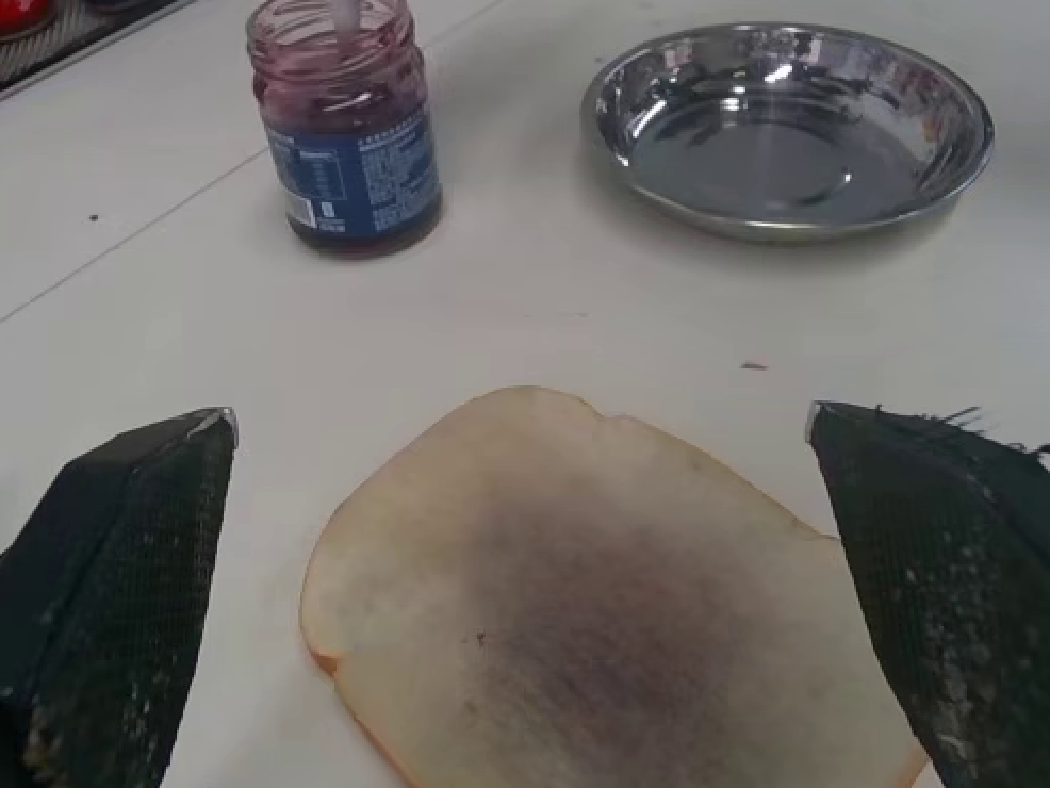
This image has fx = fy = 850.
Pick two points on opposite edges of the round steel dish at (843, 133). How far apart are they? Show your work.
Real span ≈ 13.6 cm
Endpoints: (588, 133), (993, 133)
Span in the image = 993 − 588 = 405 px
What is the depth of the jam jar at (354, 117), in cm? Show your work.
Real span ≈ 5.3 cm
Endpoints: (266, 130), (426, 107)
Span in the image = √((426 − 266)² + (130 − 107)²) = 162 px
Depth = focal length × real span ÷ span in the image = 850 × 5.3 ÷ 162 = 27.8 cm
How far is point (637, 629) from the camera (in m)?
0.18
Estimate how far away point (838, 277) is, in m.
0.28
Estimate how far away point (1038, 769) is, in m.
0.07
